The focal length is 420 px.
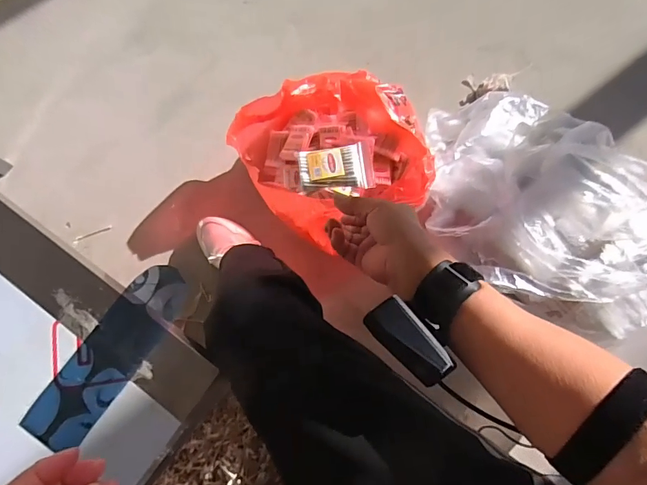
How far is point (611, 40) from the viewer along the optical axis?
2.948 feet

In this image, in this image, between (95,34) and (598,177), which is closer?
(598,177)

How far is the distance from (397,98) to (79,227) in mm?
707

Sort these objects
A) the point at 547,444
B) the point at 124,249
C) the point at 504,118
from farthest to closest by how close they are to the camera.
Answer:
the point at 124,249, the point at 504,118, the point at 547,444

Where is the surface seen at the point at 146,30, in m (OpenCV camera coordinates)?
(-0.426, -0.509, 1.006)

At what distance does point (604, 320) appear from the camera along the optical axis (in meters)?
0.617

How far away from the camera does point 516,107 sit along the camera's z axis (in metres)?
0.782

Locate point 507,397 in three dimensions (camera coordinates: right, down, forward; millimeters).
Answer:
(128, 108, 291)

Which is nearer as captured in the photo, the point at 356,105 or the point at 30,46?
the point at 356,105

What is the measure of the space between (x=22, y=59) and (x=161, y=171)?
43.8 centimetres

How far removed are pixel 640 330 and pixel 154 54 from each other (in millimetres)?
1111

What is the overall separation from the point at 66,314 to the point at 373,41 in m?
0.921

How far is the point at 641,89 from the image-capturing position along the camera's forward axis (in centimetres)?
99.5

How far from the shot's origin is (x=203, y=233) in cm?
84.5

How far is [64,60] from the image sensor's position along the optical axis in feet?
3.251

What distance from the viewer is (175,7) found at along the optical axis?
3.311 feet

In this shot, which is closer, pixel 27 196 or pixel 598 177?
pixel 598 177

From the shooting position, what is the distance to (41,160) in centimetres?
94.6

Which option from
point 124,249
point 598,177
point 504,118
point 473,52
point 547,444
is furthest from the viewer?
point 473,52

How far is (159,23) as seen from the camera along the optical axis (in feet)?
3.298

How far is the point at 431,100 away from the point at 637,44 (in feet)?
1.568

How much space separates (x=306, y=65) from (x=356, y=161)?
60.1 centimetres

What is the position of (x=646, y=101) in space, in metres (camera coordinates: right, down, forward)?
(0.760, -0.332, 0.987)
